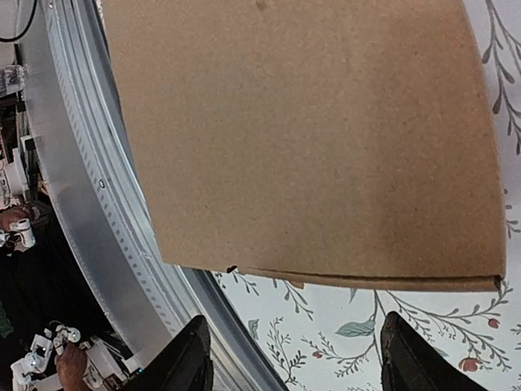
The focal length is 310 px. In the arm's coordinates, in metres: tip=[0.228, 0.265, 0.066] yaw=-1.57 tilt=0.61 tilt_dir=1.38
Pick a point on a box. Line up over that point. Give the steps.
Box: pixel (305, 107)
Spot straight below the gripper: (366, 248)
Gap right in the image ~ 0.000 m
Gap up in the image ~ 0.070 m
Image right, in the arm's axes = (cos(yaw), sin(yaw)) = (cos(-1.57), sin(-1.57)) = (0.001, -1.000)
Image up, in the arm's axes = (-sin(yaw), cos(yaw)) = (1.000, 0.001)
Move = gap right * image right + gap up * image up = 0.000 * (0.001, -1.000) + 0.070 * (1.000, 0.001) = (0.070, 0.000) m
Goal = tip + move = (0.228, 0.265) + (0.070, 0.000) = (0.298, 0.265) m
Distance to move = sqrt(0.070**2 + 0.000**2) = 0.070 m
Lined up to begin with (within 0.02 m)? 0.070 >= 0.02, so no
